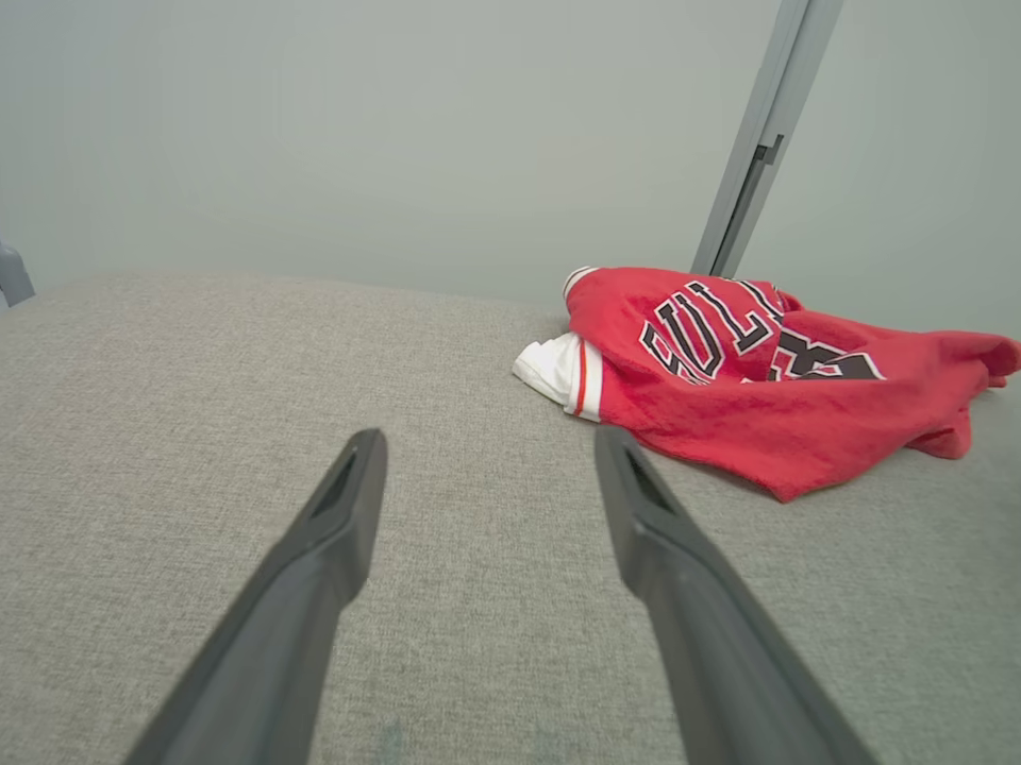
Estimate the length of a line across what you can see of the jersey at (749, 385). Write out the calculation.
Physical size ≈ 26.2 cm
Opposite edges: (552, 340), (970, 437)
Apparent size = √((970 − 552)² + (437 − 340)²) = 429 px
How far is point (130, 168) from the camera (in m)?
0.641
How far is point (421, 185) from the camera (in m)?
0.661
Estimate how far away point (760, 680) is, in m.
0.057
